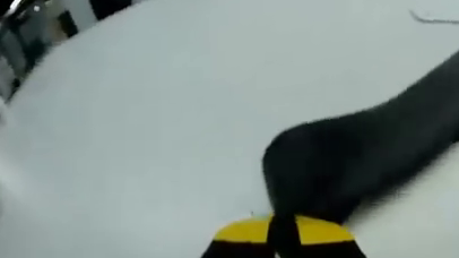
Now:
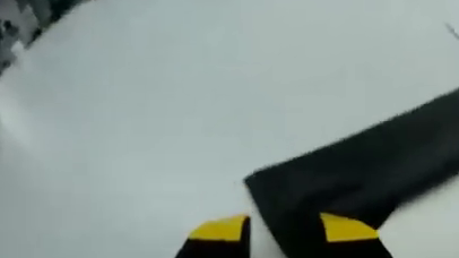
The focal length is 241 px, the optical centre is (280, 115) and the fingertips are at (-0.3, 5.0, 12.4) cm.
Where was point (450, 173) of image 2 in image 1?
[432, 158]
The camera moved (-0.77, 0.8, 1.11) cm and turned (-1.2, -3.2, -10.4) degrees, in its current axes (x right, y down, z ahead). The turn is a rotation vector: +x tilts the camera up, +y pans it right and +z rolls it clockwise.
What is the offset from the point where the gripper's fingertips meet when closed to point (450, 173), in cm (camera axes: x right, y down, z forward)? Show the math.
In image 1: (432, 158)
Lens distortion: too large to triangulate
Depth ≈ 13.8 cm
Right of the camera ≈ 12.3 cm
Down from the camera ≈ 4.2 cm
From the fingertips = (right, down, depth) - fingertips = (12.3, 4.2, 13.8) - (-0.3, 5.0, 12.4) = (12.6, -0.8, 1.4) cm
Between the fingers? no
